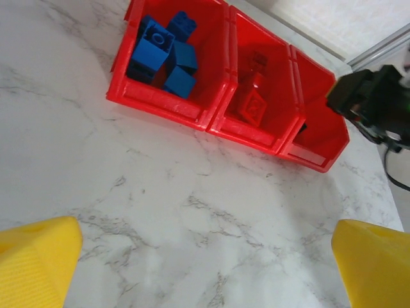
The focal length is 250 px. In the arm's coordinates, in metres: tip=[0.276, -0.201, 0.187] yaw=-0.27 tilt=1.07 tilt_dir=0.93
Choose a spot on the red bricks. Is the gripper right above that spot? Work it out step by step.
Red bricks: pixel (253, 96)
Going straight down, the gripper lands at: (100, 252)
Offset right in the picture ≈ 0.156 m
Offset up in the picture ≈ 0.209 m
Picture right, in the arm's axes = (cos(yaw), sin(yaw)) = (cos(-0.27), sin(-0.27)) = (0.964, -0.267)
Picture up, in the arm's axes = (-sin(yaw), cos(yaw)) = (0.267, 0.964)
Move = offset right · picture right + offset up · picture up = 0.156 · (0.964, -0.267) + 0.209 · (0.267, 0.964) = (0.206, 0.160) m
New position = tip + move = (0.276, -0.201) + (0.206, 0.160) = (0.482, -0.041) m
Distance to move = √(0.206² + 0.160²) = 0.261 m
Lined up (within 0.02 m)? 0.261 ≥ 0.02, so no
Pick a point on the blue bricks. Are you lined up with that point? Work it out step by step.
Blue bricks: pixel (161, 54)
Going straight down, the gripper lands at: (100, 252)
Offset right in the picture ≈ 0.012 m
Offset up in the picture ≈ 0.195 m
Picture right, in the arm's axes = (cos(yaw), sin(yaw)) = (cos(-0.27), sin(-0.27)) = (0.964, -0.267)
Picture up, in the arm's axes = (-sin(yaw), cos(yaw)) = (0.267, 0.964)
Move = offset right · picture right + offset up · picture up = 0.012 · (0.964, -0.267) + 0.195 · (0.267, 0.964) = (0.064, 0.185) m
New position = tip + move = (0.276, -0.201) + (0.064, 0.185) = (0.340, -0.016) m
Distance to move = √(0.064² + 0.185²) = 0.196 m
Lined up (within 0.02 m)? 0.196 ≥ 0.02, so no
